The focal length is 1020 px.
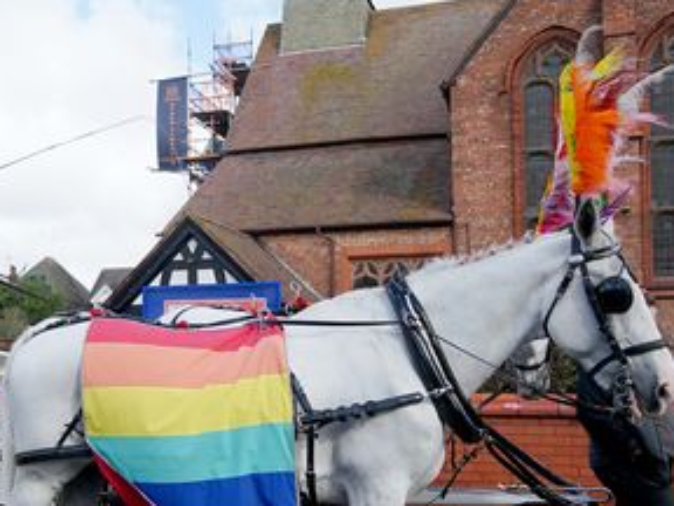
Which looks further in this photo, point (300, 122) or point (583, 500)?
point (300, 122)

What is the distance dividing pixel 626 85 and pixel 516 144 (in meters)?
17.2

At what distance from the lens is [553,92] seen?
22158 mm

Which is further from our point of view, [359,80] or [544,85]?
[359,80]

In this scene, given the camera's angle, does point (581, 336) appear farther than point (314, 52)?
No

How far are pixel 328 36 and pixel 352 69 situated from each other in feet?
6.10

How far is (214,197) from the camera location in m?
25.1

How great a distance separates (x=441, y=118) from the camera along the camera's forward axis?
25518 mm

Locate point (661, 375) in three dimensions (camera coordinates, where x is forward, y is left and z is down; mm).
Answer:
(4918, -1392, 545)

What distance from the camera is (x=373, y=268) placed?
2217cm

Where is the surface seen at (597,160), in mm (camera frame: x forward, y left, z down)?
(5104, -1172, -428)

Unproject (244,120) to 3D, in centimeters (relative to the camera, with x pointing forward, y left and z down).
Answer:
(2759, 251, -355)

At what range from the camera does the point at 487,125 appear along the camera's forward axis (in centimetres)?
2242

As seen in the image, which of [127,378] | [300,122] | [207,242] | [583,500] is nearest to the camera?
[127,378]

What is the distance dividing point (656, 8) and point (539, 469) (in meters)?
18.1

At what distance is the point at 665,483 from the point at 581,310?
1706mm

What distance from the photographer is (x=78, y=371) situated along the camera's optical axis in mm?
4740

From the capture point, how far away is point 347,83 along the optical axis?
92.4ft

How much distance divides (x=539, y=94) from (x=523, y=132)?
857mm

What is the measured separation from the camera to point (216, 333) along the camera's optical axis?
477 centimetres

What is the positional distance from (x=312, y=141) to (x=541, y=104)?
5975 mm

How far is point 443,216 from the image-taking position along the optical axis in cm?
2256

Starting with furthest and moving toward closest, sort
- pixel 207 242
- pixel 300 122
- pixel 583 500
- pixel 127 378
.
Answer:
1. pixel 300 122
2. pixel 207 242
3. pixel 583 500
4. pixel 127 378
